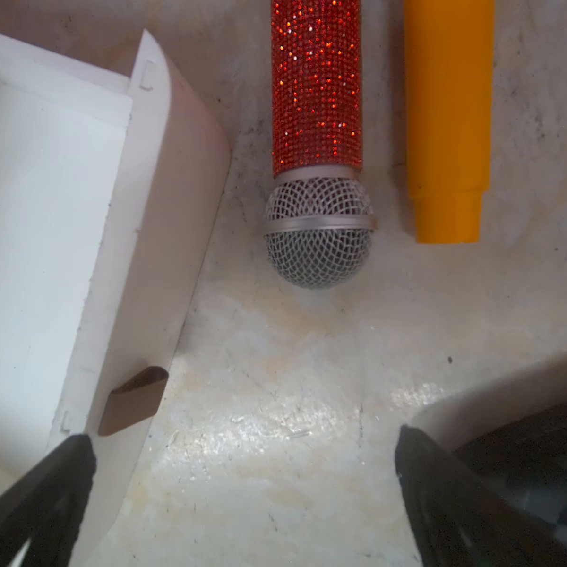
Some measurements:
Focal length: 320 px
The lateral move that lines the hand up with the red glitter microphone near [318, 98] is 31mm to the right.
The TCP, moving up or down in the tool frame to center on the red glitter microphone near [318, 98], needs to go 91mm up.
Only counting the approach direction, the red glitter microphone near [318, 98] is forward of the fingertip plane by 88mm.
